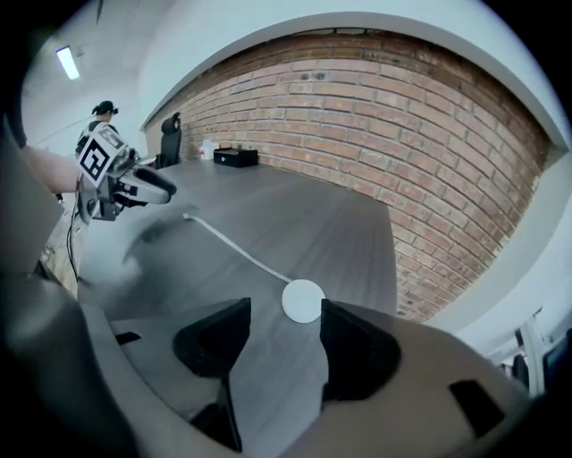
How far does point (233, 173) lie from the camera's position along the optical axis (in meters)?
0.557

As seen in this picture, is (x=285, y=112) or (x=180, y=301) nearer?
(x=180, y=301)

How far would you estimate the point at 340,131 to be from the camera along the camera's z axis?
450 mm

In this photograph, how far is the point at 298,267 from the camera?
0.202 metres

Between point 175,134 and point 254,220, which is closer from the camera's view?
point 254,220

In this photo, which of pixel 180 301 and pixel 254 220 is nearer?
pixel 180 301

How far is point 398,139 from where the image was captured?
35.2 centimetres

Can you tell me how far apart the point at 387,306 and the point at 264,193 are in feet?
1.300

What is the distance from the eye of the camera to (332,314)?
0.076 m

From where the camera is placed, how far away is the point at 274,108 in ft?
1.734

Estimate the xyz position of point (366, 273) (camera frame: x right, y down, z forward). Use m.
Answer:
(0.136, 0.071, 0.204)

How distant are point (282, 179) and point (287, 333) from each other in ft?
1.700

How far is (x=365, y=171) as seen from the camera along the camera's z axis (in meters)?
0.474

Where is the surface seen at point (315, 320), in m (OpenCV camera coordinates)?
(0.035, 0.106, 0.142)

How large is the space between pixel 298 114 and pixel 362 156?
342 millimetres

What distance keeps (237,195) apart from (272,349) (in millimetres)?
368

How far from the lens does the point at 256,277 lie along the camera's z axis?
0.591ft
